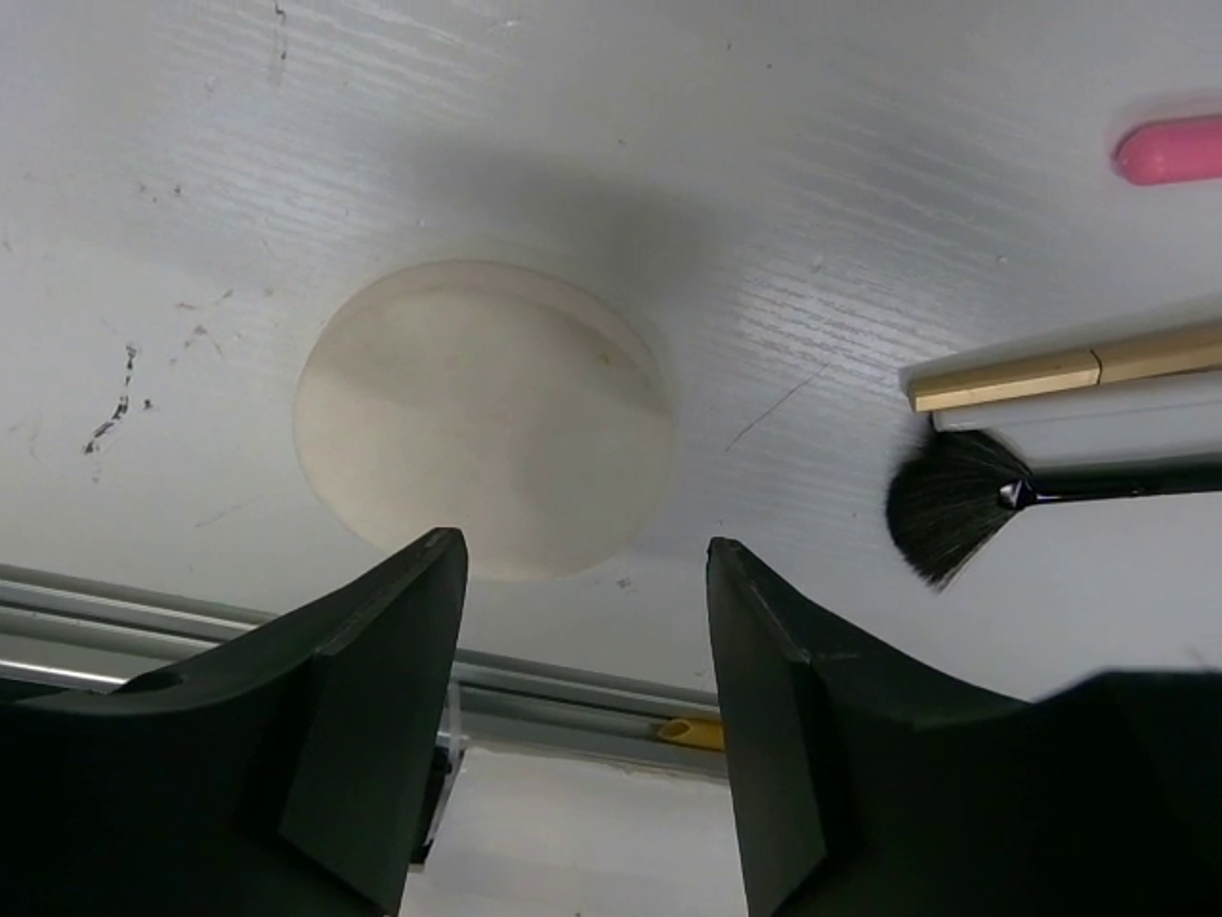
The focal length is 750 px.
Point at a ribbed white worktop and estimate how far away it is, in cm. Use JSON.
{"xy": [802, 191], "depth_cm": 14.7}
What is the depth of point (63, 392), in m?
0.177
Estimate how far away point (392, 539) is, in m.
0.190
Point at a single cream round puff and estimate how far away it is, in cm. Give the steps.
Pixel: (485, 411)
Opposite edges: (304, 367), (668, 469)
Size in the image = sqrt((668 - 304)^2 + (469 - 367)^2) = 378 px
Actual size: about 8.5 cm
Depth = focal length * actual size / size in the image = 750 * 8.5 / 378 = 16.9 cm
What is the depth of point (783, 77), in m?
0.134
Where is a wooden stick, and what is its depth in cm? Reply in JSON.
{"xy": [1070, 367], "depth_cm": 16.7}
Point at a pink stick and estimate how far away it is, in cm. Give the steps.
Pixel: (1167, 148)
Opposite edges: (1164, 119), (1170, 184)
Size in the image = sqrt((1170 - 1164)^2 + (184 - 119)^2) = 65 px
Actual size: about 1.2 cm
Depth = focal length * actual size / size in the image = 750 * 1.2 / 65 = 13.8 cm
